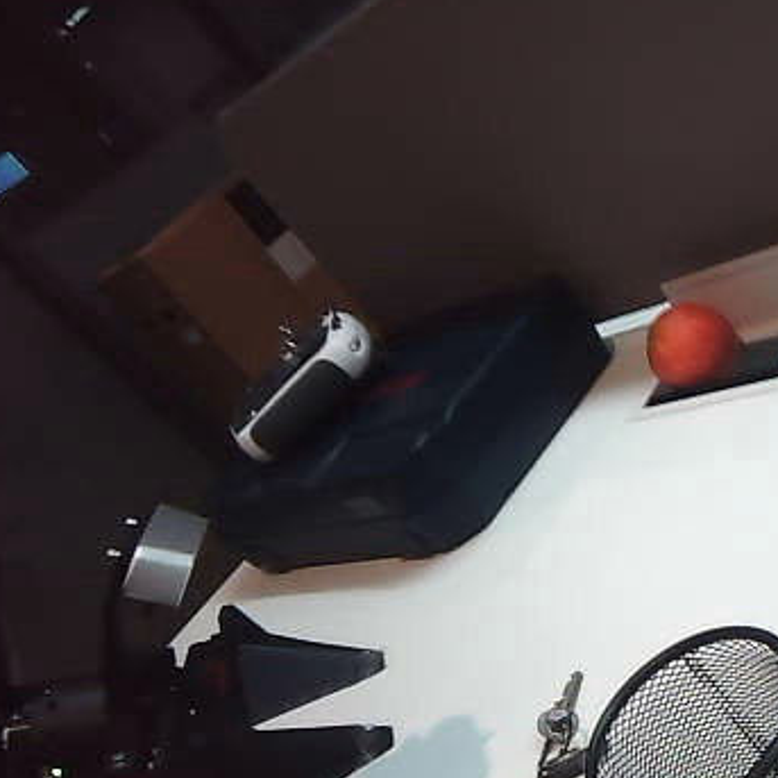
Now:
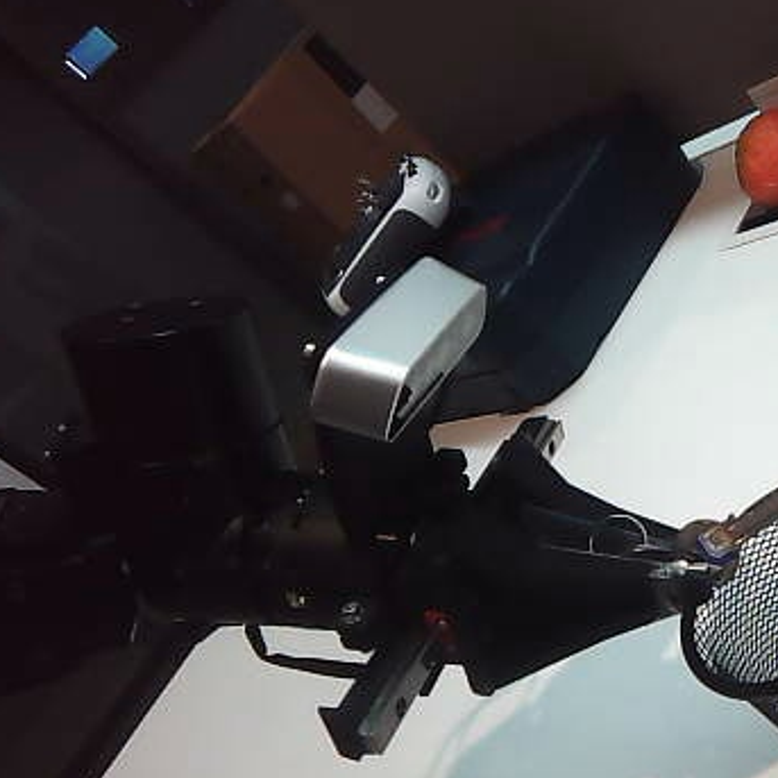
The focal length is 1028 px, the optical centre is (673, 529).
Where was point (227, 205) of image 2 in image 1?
[127, 336]
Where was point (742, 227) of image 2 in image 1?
[649, 403]
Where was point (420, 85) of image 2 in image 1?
[352, 247]
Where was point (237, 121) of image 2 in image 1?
[146, 257]
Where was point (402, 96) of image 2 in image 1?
[328, 252]
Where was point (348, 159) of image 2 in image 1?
[257, 304]
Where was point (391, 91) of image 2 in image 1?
[317, 246]
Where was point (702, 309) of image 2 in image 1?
[608, 473]
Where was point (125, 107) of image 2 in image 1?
[34, 233]
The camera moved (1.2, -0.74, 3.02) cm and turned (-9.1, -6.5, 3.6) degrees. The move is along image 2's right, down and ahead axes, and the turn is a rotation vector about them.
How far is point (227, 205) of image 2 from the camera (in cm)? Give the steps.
In image 1: (127, 336)
Lens distortion: small
Without the rotation = (127, 336) rotated by (9.1, 6.5, -3.6) degrees = (235, 207)
Shift in x = 235 − 227 = 8 px, too small to triangulate
Estimated depth ≈ 312.1 cm
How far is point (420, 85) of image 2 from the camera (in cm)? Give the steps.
In image 1: (352, 247)
Lens distortion: small
Without the rotation = (352, 247) rotated by (9.1, 6.5, -3.6) degrees = (440, 92)
Shift in x = 440 − 420 = 20 px
Pixels from centre = 440 − 673 = -233 px
Depth = (focal length × move right − pixels from centre × move ahead) ÷ shift = (1028 × 1.2 − (-233) × 3.02) ÷ 20 = (1233.6 − (-703.66)) ÷ 20 = 1937.26 ÷ 20 = 96.9 cm
